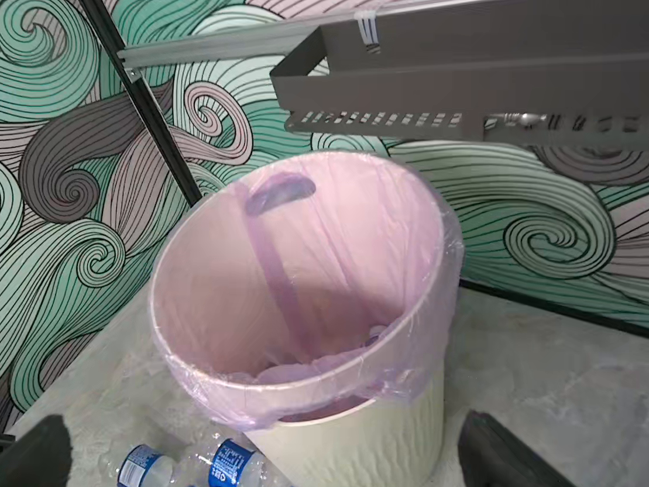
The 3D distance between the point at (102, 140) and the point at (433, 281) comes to 72 centimeters.
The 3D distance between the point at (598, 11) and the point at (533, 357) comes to 37 centimeters.
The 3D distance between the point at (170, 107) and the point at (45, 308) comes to 45 centimeters.
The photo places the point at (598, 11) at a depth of 34 centimeters.
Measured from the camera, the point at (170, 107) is 77 centimeters away.
